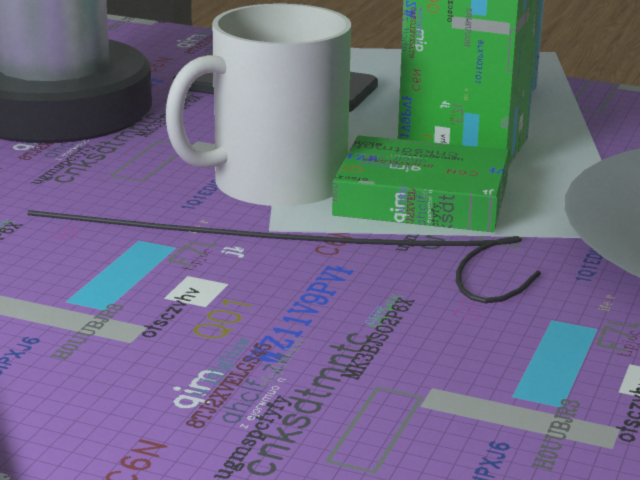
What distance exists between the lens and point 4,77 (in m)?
0.947

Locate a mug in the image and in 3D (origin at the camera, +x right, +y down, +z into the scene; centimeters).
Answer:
[272, 103], at (-2.8, -7.9, 82.0)

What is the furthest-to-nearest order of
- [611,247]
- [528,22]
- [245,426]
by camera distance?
[528,22], [611,247], [245,426]

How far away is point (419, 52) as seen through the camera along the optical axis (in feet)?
2.892

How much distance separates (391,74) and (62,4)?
10.53 inches

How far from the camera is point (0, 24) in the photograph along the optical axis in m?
0.937

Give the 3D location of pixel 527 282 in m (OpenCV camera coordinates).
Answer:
(0.111, 0.023, 0.758)

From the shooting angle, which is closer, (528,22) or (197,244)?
(197,244)

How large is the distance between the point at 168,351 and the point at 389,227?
7.27 inches

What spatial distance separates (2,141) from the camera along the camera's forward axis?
36.90 inches

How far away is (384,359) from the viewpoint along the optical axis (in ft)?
2.258

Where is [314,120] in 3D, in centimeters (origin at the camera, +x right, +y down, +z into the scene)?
(-0.3, -7.0, 83.0)

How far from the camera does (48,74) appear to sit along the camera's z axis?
3.084 feet

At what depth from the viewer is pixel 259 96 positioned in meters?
0.820

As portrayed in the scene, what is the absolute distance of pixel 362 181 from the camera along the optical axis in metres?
0.826

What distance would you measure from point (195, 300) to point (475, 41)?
0.255 m

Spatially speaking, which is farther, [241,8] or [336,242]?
[241,8]

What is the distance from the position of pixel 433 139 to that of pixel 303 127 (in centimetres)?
11.0
